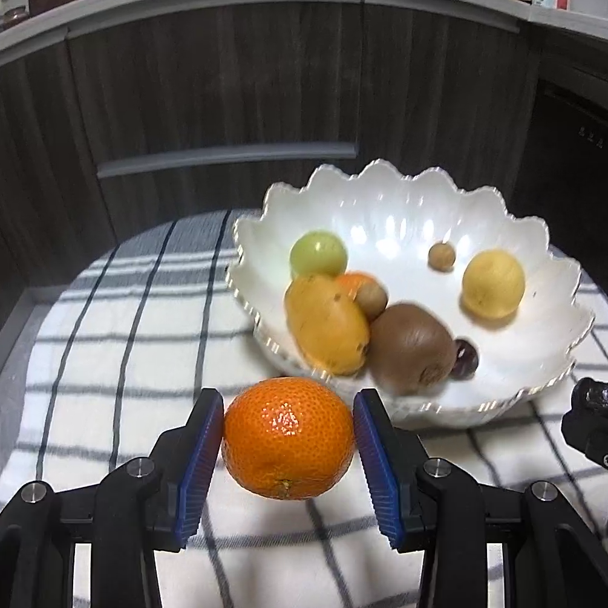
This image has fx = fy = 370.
Trimming the image upward from its lower edge, which of the kiwi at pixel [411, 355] or the small brown nut-like fruit at pixel [441, 256] is the first to be trimmed off? the kiwi
If the camera's view of one object were obstructed by the other after lining them up, which would be doing the obstructing, the small brown nut-like fruit at pixel [441, 256] or the kiwi? the kiwi
If the yellow lemon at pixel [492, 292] is the target, which direction of camera turn would correct the aim, left or right? right
If y counts upward from the bottom of the image, does min(y of the kiwi, y of the small brown nut-like fruit at pixel [441, 256]) equal the y of the kiwi? yes
Is it true that the kiwi is closer to the camera than the small brown nut-like fruit at pixel [441, 256]? yes
